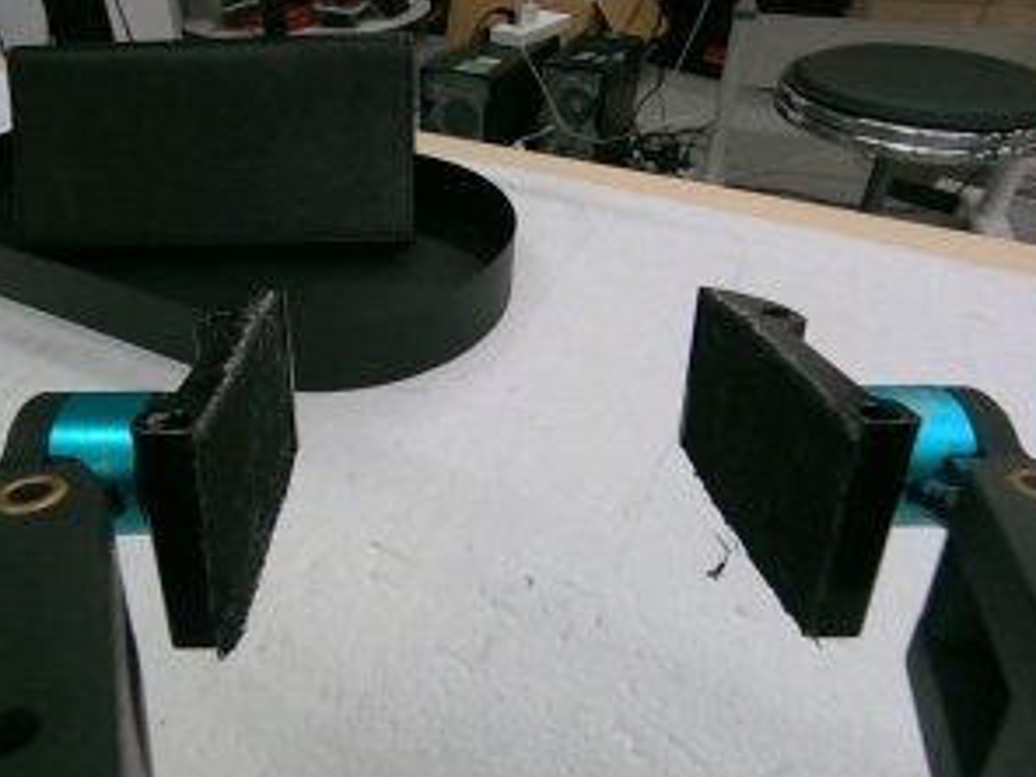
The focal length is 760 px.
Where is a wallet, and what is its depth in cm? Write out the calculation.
Location: (197, 141)
Edge pixels: (14, 149), (409, 138)
Span in pixels = √((409 − 14)² + (149 − 138)²) = 395 px
Real span ≈ 18.3 cm
Depth = focal length × real span ÷ span in pixels = 760 × 18.3 ÷ 395 = 35.2 cm
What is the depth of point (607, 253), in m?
0.352
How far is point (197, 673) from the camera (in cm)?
18.9
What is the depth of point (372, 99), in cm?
33.8
